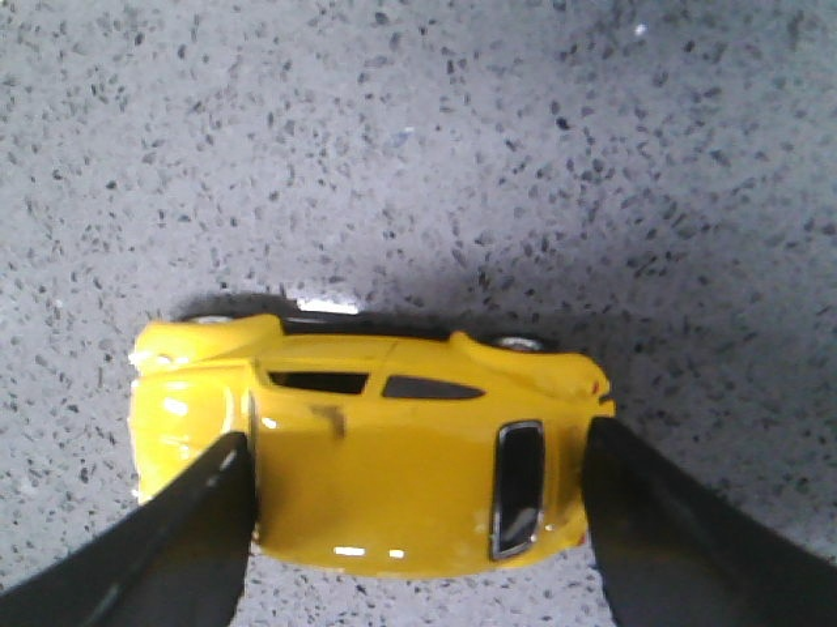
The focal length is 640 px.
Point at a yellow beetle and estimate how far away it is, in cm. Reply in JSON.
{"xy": [416, 457], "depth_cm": 10.7}
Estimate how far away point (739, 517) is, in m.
0.081
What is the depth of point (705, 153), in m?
0.133
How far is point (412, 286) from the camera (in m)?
0.146
